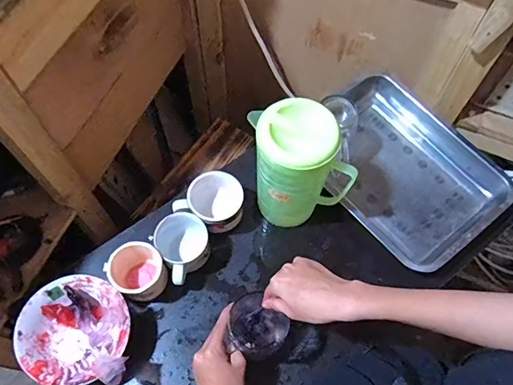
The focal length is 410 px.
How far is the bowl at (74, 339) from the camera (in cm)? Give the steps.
Edges: (13, 331), (130, 331)
True size ~ 16.7 cm
Size in the image = 130 - 13 = 117 px
Depth = focal length * true size / size in the image = 410 * 16.7 / 117 = 58.5 cm
